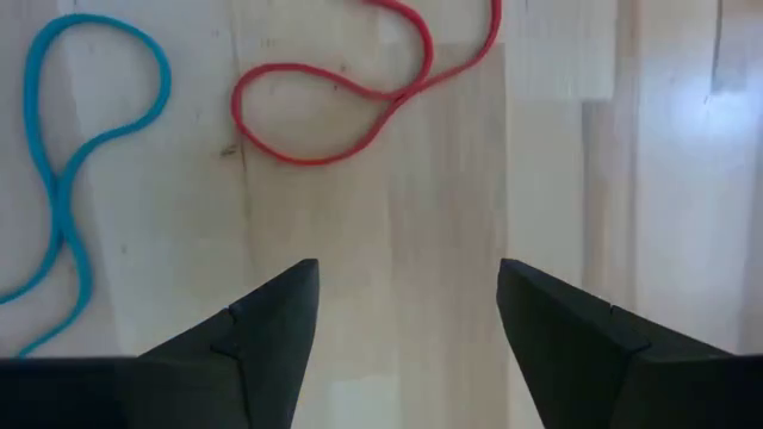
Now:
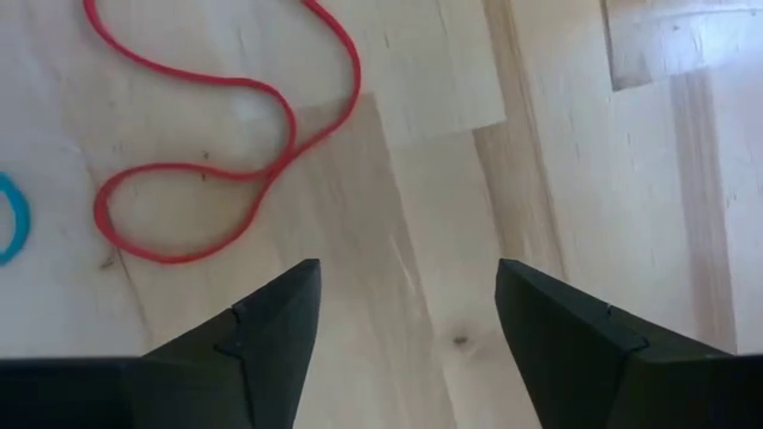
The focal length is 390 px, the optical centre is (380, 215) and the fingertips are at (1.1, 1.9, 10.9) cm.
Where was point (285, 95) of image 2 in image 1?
[427, 27]
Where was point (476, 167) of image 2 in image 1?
[578, 137]
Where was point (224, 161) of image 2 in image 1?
[359, 77]
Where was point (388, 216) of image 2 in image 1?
[492, 164]
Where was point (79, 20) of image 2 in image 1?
out of view
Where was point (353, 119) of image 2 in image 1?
[482, 65]
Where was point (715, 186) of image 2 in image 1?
out of view
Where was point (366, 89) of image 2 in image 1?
[500, 40]
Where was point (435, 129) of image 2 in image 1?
[551, 92]
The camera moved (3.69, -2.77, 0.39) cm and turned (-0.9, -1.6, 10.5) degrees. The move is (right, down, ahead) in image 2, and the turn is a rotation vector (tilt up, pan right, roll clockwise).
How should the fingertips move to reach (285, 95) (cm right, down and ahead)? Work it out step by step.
Match in image 1: (427, 27)
Lens distortion: small
Without the rotation = (427, 27) rotated by (0.9, 1.6, -10.5) degrees = (402, 12)
Shift in x = 402 - 285 = 117 px
Pixels from centre = 402 - 380 = 22 px
Depth = (focal length * move right - pixels from centre * move ahead) / shift = (390 * 3.69 - 22 * 0.39) / 117 = (1439.1 - 8.58) / 117 = 1430.52 / 117 = 12.2 cm
Right of the camera = (x - centre x) * depth / focal length = (285 - 380) * 12.2 / 390 = -3.0 cm
Down from the camera = (y - centre y) * depth / focal length = (95 - 215) * 12.2 / 390 = -3.8 cm
From the fingertips = (right, down, depth) - fingertips = (-3.0, -3.8, 12.2) - (1.1, 1.9, 10.9) = (-4.1, -5.7, 1.3) cm
If I closed now, would that point be between the fingertips? no
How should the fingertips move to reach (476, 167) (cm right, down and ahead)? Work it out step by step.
Match in image 1: (578, 137)
Lens distortion: small
Without the rotation = (578, 137) rotated by (0.9, 1.6, -10.5) degrees = (574, 93)
Shift in x = 574 - 476 = 98 px
Pixels from centre = 574 - 380 = 194 px
Depth = (focal length * move right - pixels from centre * move ahead) / shift = (390 * 3.69 - 194 * 0.39) / 98 = (1439.1 - 75.66) / 98 = 1363.44 / 98 = 13.9 cm
Right of the camera = (x - centre x) * depth / focal length = (476 - 380) * 13.9 / 390 = 3.4 cm
Down from the camera = (y - centre y) * depth / focal length = (167 - 215) * 13.9 / 390 = -1.7 cm
From the fingertips = (right, down, depth) - fingertips = (3.4, -1.7, 13.9) - (1.1, 1.9, 10.9) = (2.3, -3.6, 3.0) cm
If I closed now, would that point be between the fingertips? no
